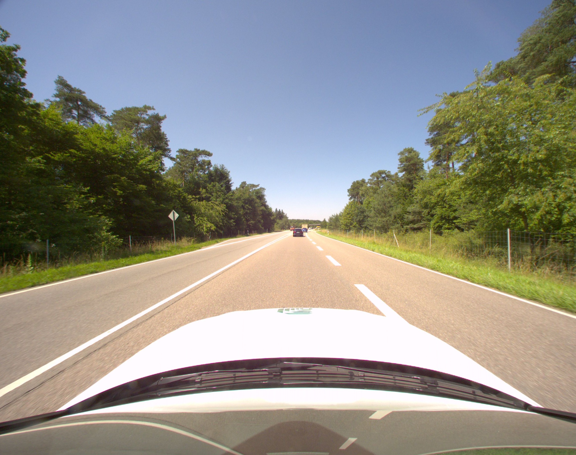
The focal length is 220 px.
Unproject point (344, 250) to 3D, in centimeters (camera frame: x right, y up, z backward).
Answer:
(348, -161, -1421)

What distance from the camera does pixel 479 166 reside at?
887 cm

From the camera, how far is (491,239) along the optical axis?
11.3 m

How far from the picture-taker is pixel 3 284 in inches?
218

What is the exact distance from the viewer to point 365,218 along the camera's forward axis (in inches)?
1702

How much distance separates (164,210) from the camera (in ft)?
71.1

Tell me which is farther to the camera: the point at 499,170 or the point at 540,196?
the point at 499,170

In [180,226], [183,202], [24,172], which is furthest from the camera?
[183,202]

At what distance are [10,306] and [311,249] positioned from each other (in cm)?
1279

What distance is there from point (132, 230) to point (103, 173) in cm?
534

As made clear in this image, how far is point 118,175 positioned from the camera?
1800 cm

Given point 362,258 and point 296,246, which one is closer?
point 362,258

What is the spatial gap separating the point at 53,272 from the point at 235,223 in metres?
47.3

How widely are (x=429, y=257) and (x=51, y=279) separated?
13.8 meters

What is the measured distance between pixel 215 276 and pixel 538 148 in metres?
12.0

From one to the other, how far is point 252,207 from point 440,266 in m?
62.8

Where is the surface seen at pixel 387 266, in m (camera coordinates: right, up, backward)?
(3.78, -1.58, -8.51)

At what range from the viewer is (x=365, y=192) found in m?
53.9

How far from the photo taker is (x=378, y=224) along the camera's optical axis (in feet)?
111

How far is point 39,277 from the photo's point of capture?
6.30 metres

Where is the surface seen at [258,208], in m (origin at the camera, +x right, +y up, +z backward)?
(-10.56, 5.33, -67.45)

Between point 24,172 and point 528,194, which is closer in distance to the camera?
point 528,194

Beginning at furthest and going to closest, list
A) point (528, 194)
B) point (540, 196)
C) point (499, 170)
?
point (499, 170) → point (528, 194) → point (540, 196)
